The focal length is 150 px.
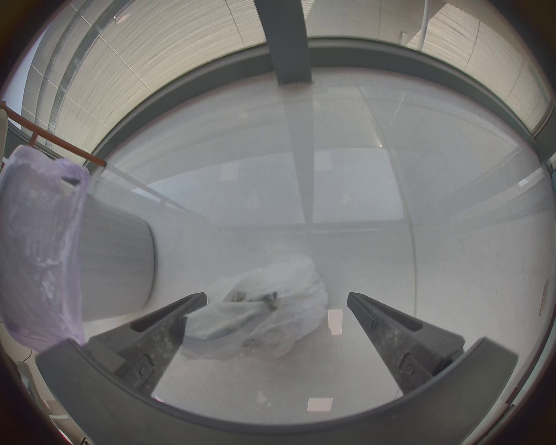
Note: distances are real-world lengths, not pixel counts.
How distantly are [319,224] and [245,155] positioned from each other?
0.458 feet

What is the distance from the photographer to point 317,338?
0.130 metres

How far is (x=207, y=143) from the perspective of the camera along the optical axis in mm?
223

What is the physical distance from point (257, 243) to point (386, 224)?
14.6 cm

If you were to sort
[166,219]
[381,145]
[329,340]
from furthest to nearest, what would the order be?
[166,219] > [381,145] > [329,340]

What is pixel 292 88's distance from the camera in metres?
0.218

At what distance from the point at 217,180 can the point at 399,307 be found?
275mm

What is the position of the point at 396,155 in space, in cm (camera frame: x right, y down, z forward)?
(15.9, -9.0, 15.5)

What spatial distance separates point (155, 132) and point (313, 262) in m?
0.474

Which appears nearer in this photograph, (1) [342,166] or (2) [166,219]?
(1) [342,166]

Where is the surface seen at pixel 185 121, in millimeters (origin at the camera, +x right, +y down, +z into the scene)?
(-201, -225, 261)

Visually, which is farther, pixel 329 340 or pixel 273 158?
pixel 273 158

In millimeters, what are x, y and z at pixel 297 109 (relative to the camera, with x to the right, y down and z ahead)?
(34, -179, 202)

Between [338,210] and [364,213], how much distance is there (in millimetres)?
30

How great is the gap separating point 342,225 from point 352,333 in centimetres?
11.7

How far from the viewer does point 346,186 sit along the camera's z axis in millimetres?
161

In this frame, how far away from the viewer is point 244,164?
196mm

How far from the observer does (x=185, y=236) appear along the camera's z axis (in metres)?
0.191

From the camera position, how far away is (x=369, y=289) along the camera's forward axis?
0.132 meters

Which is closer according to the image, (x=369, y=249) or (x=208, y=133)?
(x=369, y=249)

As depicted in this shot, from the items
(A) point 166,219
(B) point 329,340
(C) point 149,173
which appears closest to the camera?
(B) point 329,340

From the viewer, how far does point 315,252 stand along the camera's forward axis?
152 millimetres

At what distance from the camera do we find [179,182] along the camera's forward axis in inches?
8.55
